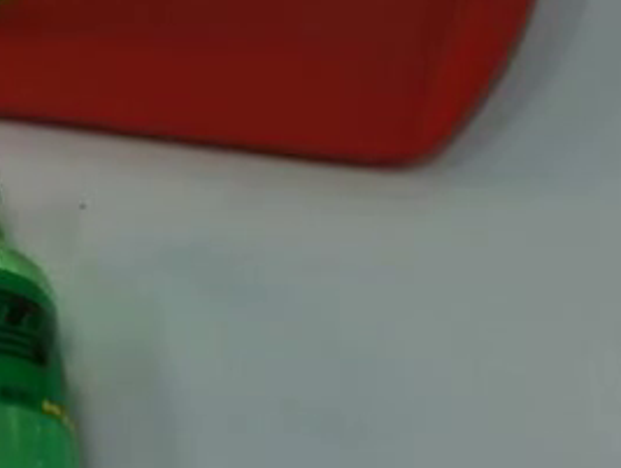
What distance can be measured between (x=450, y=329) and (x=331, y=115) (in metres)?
0.12

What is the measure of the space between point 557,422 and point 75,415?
168mm

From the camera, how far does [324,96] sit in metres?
0.61

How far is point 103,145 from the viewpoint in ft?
1.97

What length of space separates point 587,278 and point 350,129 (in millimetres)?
123

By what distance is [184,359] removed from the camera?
514mm

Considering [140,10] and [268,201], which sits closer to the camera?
[268,201]

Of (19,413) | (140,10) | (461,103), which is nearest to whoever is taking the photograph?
(19,413)

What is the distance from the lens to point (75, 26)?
0.65 meters

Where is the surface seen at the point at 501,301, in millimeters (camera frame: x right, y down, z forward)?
(71, 25, 526)

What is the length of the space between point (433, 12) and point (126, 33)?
0.14 metres

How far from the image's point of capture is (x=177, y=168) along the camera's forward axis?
58.7 cm

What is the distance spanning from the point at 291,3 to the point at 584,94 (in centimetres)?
14.1

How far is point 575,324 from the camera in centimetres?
51.5

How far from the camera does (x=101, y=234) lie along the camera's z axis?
563 millimetres

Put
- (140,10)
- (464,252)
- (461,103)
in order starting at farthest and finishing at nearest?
1. (140,10)
2. (461,103)
3. (464,252)

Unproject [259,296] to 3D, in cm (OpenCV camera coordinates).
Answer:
(-1.9, 2.4, 53.4)

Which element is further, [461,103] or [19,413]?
[461,103]

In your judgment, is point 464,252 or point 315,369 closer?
point 315,369

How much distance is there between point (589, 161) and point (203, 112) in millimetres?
161

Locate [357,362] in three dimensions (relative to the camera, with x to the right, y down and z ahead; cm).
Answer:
(1.7, 4.6, 50.9)

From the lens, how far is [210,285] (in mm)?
540

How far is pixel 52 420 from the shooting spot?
0.44 m
